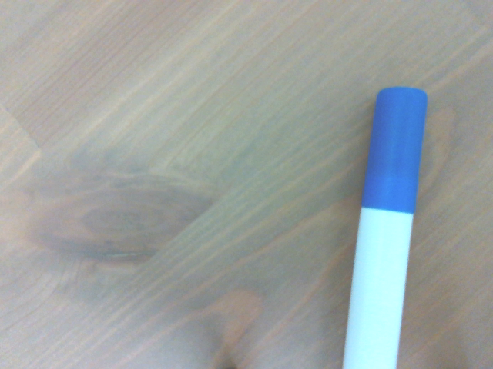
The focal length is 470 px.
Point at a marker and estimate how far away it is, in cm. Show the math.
Position in the image: (393, 167)
Opposite edges: (359, 226), (410, 232)
Apparent size = √((410 - 359)² + (232 - 226)²) = 51 px
Real size ≈ 1.4 cm
Distance from the camera = focal length · real size / apparent size = 470 · 1.4 / 51 = 12.9 cm
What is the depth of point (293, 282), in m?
0.144
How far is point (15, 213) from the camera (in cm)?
14.4
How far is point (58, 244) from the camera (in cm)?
14.4
